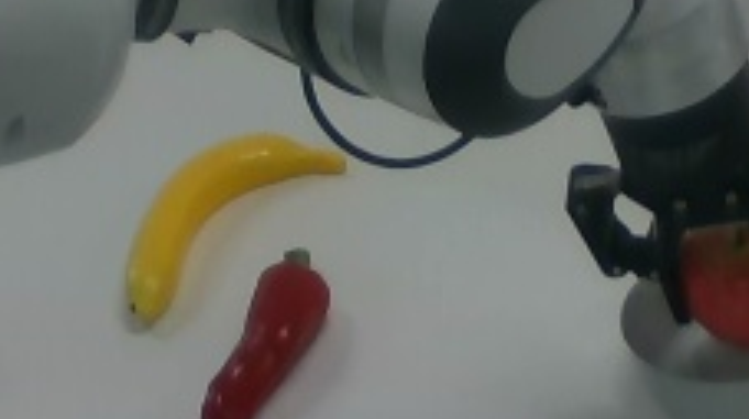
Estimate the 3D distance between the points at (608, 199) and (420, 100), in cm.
21.6
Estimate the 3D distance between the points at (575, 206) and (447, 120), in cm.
19.9
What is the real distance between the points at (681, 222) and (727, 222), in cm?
2.4
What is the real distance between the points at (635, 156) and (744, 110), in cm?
5.4
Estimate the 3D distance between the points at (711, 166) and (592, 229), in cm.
9.4
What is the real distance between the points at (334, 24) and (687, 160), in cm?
19.5
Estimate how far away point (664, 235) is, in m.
0.988
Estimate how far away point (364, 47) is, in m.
0.819
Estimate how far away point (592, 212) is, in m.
0.992
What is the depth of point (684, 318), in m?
1.037
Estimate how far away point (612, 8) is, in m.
0.814
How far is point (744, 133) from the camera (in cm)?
92.5
